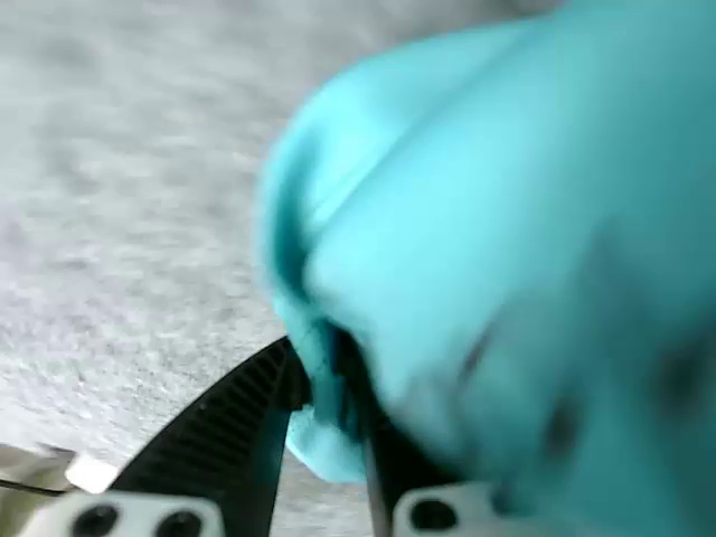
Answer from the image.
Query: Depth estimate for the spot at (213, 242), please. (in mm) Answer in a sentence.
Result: The distance between the lens and the spot at (213, 242) is 124 millimetres.
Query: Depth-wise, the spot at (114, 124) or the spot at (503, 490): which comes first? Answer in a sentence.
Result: Of the spot at (114, 124) and the spot at (503, 490), the lower depth value goes to the spot at (503, 490).
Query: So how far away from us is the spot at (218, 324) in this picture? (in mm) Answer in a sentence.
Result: From the viewpoint of this photo, the spot at (218, 324) is 150 millimetres away.
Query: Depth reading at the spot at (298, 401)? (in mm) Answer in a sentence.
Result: The range from the camera to the spot at (298, 401) is 116 millimetres.
